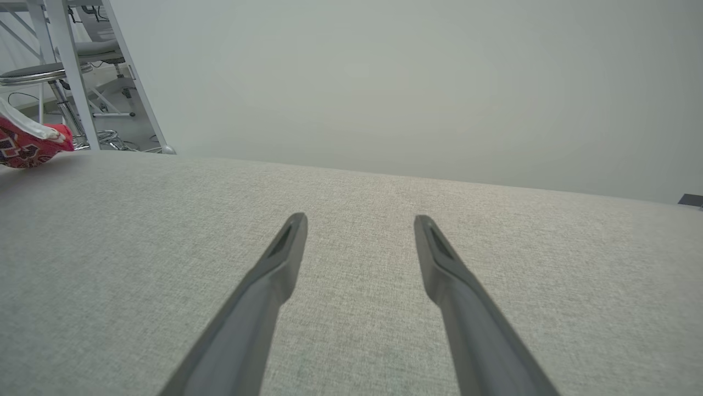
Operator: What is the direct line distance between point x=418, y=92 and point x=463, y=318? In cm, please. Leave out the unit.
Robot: 46.0
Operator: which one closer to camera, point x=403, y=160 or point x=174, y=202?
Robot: point x=174, y=202
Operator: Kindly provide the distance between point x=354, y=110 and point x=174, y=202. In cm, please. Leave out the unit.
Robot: 35.3
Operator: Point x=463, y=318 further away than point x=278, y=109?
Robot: no
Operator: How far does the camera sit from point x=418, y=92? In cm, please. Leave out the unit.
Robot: 46.6
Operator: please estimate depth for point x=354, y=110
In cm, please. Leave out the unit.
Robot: 52.1
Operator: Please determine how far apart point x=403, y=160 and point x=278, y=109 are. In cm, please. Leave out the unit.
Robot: 28.6
